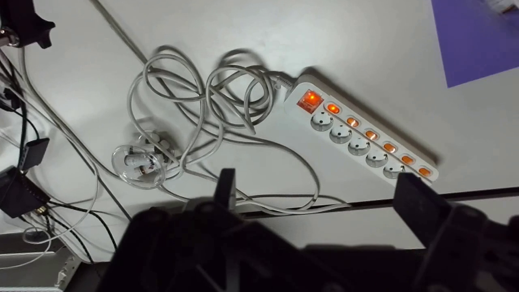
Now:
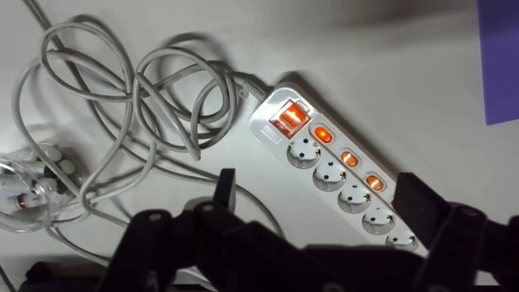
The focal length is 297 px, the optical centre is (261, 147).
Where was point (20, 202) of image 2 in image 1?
[142, 171]
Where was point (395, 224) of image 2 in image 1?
[388, 160]
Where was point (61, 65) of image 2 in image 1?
[154, 81]
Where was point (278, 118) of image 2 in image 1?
[302, 101]
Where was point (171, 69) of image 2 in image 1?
[226, 74]
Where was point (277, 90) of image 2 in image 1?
[299, 84]
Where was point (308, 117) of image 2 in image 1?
[322, 98]
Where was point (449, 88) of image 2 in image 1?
[420, 65]
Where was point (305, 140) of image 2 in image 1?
[322, 112]
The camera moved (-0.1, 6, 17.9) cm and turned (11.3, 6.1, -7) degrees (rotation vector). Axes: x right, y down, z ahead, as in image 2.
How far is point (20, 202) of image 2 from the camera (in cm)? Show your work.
Same point in image 1: (142, 171)
Lens distortion: small
Without the rotation = (142, 171) rotated by (-11.3, -6.1, 7) degrees = (93, 216)
Shift in x = 93 - 20 = 73 px
Pixels from centre = 93 - 261 = -168 px
Depth = (focal length * move right - pixels from centre * move ahead) / shift = (297 * (-0.1) - (-168) * 17.9) / 73 = (-29.7 - (-3007.2)) / 73 = 2977.5 / 73 = 40.8 cm
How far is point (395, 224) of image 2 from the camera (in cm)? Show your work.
Same point in image 1: (388, 160)
Lens distortion: small
Without the rotation = (388, 160) rotated by (-11.3, -6.1, 7) degrees = (350, 232)
Shift in x = 350 - 395 = -45 px
Pixels from centre = 350 - 261 = 89 px
Depth = (focal length * move right - pixels from centre * move ahead) / shift = (297 * (-0.1) - 89 * 17.9) / (-45) = (-29.7 - 1593.1) / (-45) = -1622.8 / (-45) = 36.1 cm
